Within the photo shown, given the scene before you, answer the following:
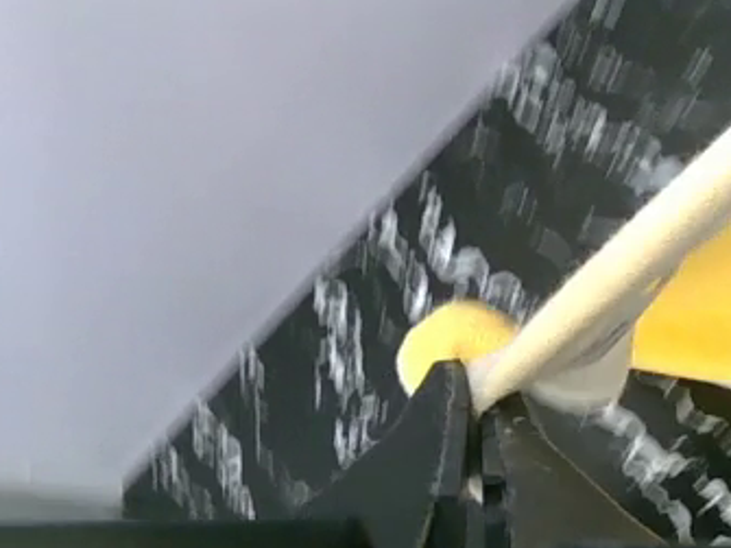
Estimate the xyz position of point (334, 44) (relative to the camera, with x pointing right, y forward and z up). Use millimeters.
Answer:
(-19, 593, 157)

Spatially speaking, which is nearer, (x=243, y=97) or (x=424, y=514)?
(x=424, y=514)

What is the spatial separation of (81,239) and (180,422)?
22.9cm

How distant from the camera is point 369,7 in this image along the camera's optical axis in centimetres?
58.5

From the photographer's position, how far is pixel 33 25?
0.505 metres

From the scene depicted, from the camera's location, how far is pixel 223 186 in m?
0.631

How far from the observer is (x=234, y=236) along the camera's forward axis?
66.7cm

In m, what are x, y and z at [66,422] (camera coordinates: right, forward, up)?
(-0.236, 0.719, -0.119)

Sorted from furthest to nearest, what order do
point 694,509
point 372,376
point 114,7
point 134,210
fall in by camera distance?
point 372,376 > point 134,210 > point 114,7 > point 694,509

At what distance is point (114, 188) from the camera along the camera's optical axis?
0.596m

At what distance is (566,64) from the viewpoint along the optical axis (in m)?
0.640

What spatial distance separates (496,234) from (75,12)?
1.018 feet

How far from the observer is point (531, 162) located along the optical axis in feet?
2.066

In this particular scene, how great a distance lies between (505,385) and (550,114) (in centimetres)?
53.8

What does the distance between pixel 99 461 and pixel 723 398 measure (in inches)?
20.83

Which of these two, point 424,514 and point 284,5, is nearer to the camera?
point 424,514

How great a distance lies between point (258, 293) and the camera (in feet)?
2.355

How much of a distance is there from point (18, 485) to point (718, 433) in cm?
56.3

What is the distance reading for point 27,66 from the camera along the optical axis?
0.518 m

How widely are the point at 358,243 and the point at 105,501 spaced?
332 mm

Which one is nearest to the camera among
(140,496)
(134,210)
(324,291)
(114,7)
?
(114,7)

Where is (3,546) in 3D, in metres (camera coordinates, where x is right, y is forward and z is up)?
(-0.014, 0.036, -0.011)

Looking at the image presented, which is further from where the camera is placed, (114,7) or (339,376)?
(339,376)
